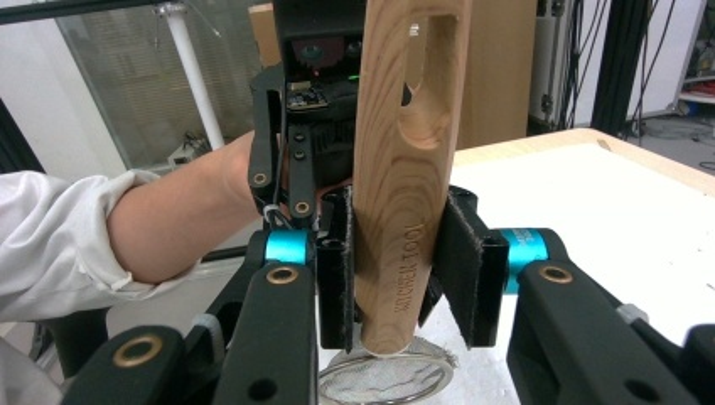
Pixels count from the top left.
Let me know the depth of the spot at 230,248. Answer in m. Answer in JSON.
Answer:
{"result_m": 1.658}
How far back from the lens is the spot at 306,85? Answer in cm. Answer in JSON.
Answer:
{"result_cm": 17.7}
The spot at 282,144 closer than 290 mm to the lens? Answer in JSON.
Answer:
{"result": true}
